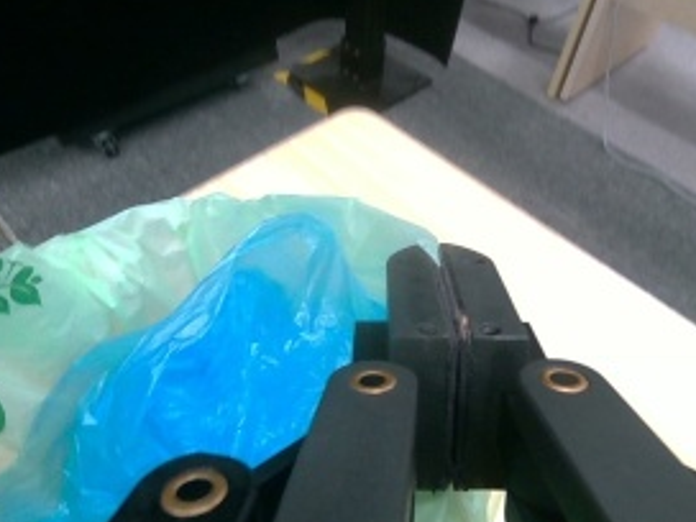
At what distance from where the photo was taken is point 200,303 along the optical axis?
0.155m

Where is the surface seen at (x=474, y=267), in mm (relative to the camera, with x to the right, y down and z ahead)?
(24, 1, 104)

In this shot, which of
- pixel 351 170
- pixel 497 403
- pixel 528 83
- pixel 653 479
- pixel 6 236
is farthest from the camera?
pixel 528 83

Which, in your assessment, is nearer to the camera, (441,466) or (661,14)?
(441,466)

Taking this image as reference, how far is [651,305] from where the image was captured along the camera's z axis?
392mm

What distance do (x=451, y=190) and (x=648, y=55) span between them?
1.789 metres

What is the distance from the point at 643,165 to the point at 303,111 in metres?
0.940

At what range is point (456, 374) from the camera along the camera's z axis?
0.079 m

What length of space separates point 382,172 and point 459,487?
397 millimetres

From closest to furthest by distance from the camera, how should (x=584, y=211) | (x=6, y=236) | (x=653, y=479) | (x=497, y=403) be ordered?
(x=653, y=479)
(x=497, y=403)
(x=6, y=236)
(x=584, y=211)

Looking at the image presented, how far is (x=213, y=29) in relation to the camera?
4.280 ft

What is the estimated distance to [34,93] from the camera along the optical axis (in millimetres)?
1126

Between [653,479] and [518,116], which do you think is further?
[518,116]

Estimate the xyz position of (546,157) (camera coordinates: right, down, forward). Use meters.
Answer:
(0.530, -0.277, 1.449)

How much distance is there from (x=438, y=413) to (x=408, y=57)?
5.650ft

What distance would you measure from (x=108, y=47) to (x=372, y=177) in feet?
3.105

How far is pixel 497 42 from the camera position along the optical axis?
1.799 meters

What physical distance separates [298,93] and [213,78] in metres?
0.258

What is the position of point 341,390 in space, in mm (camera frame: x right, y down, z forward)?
(-1, 16, 68)

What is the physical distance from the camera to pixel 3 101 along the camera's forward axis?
1.095 m

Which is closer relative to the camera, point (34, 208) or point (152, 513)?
point (152, 513)

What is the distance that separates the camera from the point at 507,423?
0.076 meters

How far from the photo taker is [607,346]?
0.368m
